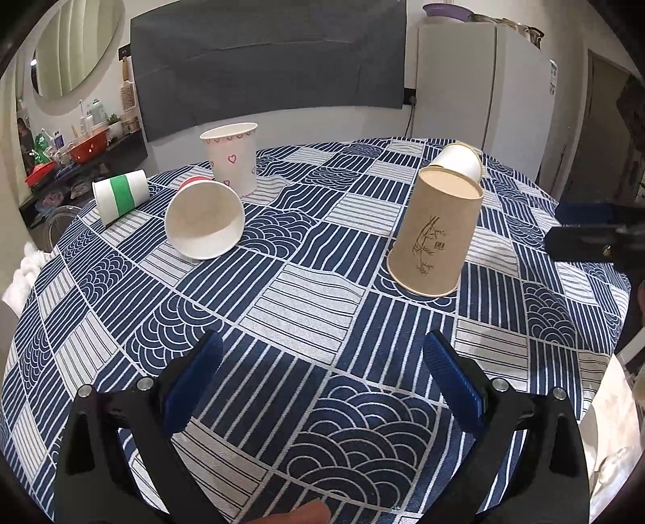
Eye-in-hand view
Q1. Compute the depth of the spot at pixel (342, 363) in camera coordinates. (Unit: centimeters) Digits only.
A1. 15

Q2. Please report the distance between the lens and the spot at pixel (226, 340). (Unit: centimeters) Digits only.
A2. 16

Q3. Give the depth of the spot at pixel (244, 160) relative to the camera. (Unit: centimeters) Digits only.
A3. 27

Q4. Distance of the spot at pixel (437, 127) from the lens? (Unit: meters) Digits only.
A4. 0.88

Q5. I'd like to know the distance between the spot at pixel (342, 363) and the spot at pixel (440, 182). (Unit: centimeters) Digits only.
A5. 13

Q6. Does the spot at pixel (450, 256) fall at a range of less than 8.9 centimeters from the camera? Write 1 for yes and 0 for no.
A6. 0

